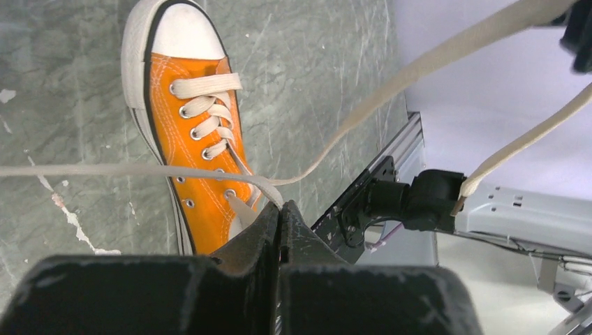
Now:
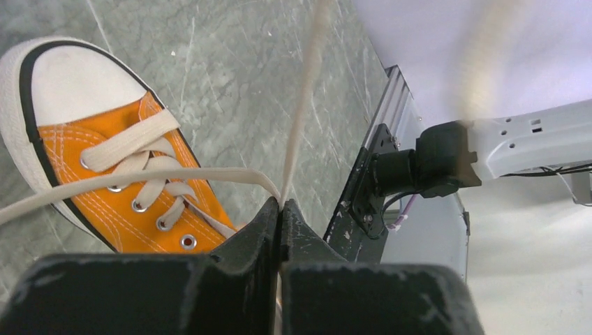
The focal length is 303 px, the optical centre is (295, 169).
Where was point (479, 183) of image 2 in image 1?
[453, 230]
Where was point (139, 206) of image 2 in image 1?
[195, 135]
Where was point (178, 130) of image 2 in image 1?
[235, 92]
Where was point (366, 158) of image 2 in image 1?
[367, 178]
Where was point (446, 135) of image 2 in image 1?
[442, 180]
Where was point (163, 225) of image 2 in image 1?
[206, 155]
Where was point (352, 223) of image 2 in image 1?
[337, 228]
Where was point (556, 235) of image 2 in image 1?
[515, 318]
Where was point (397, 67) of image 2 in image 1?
[419, 114]
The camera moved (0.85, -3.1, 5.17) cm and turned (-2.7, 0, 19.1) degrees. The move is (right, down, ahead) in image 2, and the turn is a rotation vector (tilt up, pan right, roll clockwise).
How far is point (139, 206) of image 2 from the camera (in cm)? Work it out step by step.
Match in image 1: (195, 135)
Lens distortion: small
Without the rotation = (195, 135) rotated by (2.7, 0, -19.1) degrees = (187, 156)
Shift in y = 156 - 206 = -50 px
Pixels from centre = 156 - 169 = -13 px
Depth = (focal length * move down - pixels from centre * move ahead) / shift = (303 * (-3.1) - (-13) * 5.17) / (-50) = (-939.3 - (-67.21)) / (-50) = -872.09 / (-50) = 17.4 cm
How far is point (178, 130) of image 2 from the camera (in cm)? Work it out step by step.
Match in image 1: (235, 92)
Lens distortion: small
Without the rotation = (235, 92) rotated by (2.7, 0, -19.1) degrees = (210, 101)
Shift in x = 210 - 178 = 32 px
Pixels from centre = 210 - 295 = -85 px
Depth = (focal length * move right - pixels from centre * move ahead) / shift = (303 * 0.85 - (-85) * 5.17) / 32 = (257.55 - (-439.45)) / 32 = 697 / 32 = 21.8 cm
